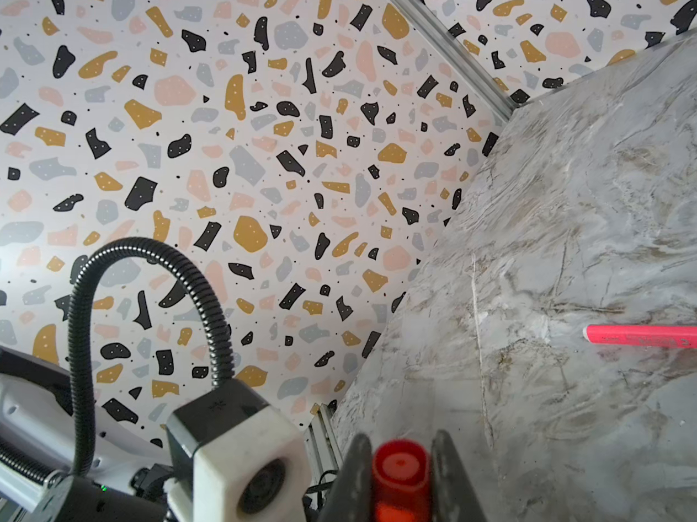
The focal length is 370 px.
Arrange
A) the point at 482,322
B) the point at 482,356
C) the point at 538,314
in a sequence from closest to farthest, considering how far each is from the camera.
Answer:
the point at 538,314 < the point at 482,356 < the point at 482,322

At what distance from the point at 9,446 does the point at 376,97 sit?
0.696 meters

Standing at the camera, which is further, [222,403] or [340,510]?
[222,403]

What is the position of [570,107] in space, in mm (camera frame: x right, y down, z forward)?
(370, -240, 560)

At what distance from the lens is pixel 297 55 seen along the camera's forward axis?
72.4 cm

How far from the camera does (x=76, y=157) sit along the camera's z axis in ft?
2.226

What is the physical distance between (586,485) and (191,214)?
26.99 inches

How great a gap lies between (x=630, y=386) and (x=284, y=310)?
59.4cm

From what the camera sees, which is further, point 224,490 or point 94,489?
point 94,489

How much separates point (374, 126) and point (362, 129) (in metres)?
0.027

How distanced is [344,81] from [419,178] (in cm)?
24.0

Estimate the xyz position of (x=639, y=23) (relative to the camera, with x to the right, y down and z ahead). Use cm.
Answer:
(42.9, -32.9, 47.5)

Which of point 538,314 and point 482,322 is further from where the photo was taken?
point 482,322

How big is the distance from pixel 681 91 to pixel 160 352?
2.822 ft

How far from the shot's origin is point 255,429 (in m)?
0.143

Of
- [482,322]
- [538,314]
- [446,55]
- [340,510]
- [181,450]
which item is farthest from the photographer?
[446,55]

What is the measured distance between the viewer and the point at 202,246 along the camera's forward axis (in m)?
0.723

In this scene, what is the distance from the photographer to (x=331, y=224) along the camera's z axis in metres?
0.763

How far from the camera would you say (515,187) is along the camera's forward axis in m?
0.580

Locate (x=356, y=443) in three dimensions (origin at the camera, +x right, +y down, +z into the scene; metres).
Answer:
(0.002, 0.039, 0.088)

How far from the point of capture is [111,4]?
2.192ft

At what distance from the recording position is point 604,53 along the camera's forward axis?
54.8cm

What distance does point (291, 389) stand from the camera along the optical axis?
77.0cm
